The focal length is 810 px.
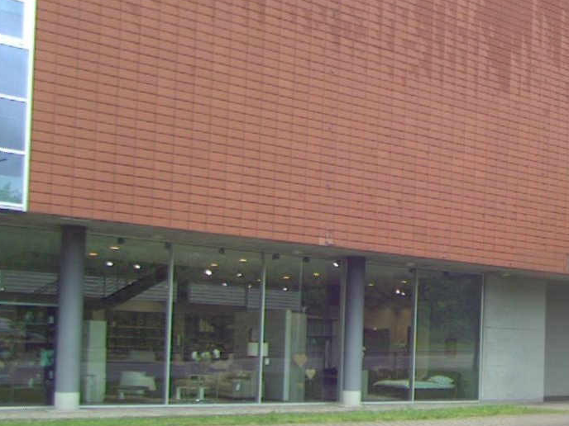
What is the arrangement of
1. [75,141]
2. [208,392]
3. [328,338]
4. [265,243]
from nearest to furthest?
[75,141] → [265,243] → [208,392] → [328,338]

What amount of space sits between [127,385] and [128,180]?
5.98m

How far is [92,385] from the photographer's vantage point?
2153cm

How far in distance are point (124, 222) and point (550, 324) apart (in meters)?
14.7

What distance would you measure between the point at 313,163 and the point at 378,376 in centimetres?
849

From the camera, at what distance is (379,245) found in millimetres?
21526

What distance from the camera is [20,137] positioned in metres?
17.8

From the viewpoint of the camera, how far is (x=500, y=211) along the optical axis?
23574 mm

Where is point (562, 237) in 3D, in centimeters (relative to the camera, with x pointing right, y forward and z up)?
(866, 2462, -64)

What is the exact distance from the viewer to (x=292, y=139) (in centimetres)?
2075

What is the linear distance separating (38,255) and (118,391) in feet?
28.7

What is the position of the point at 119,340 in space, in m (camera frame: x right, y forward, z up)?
(-6.28, 32.73, -4.81)

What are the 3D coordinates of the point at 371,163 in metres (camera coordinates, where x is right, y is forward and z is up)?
(2.32, 21.67, 1.25)

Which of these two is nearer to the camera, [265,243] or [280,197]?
[280,197]

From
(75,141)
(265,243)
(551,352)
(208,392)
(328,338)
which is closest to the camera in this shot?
(75,141)

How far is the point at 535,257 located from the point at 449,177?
393 centimetres

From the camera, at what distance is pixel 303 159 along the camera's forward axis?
20768 mm

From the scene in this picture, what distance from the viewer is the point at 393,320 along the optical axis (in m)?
34.4

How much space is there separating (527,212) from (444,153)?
3469 millimetres

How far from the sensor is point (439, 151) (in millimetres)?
22772

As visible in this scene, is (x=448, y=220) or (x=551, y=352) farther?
(x=551, y=352)

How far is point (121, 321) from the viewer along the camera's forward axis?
32939 mm

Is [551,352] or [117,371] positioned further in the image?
[551,352]
